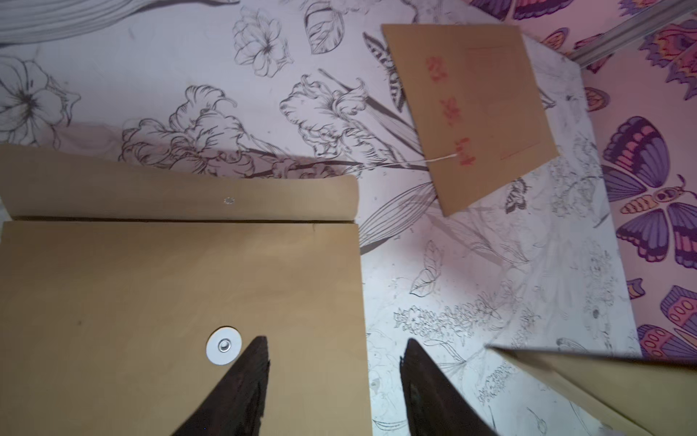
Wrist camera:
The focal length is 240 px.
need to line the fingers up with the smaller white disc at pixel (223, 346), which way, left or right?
left
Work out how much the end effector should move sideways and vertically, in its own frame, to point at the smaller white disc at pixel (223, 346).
left by 83 millimetres / down by 74 millimetres
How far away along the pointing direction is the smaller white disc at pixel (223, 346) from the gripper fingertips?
57 millimetres
